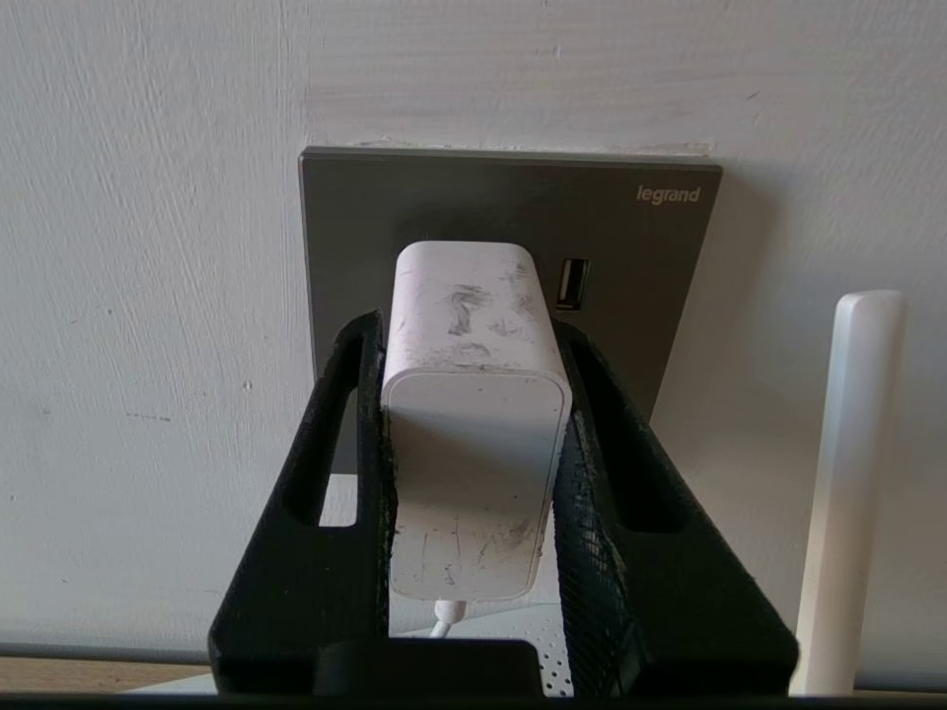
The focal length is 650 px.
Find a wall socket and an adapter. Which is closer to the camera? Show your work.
Wall socket: at (634, 237), depth ≈ 14.0 cm
Adapter: at (474, 414), depth ≈ 10.3 cm
Comparison: 10.3 < 14.0
Answer: adapter
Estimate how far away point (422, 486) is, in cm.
11.2
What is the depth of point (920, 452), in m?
0.178
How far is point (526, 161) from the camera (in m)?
0.133
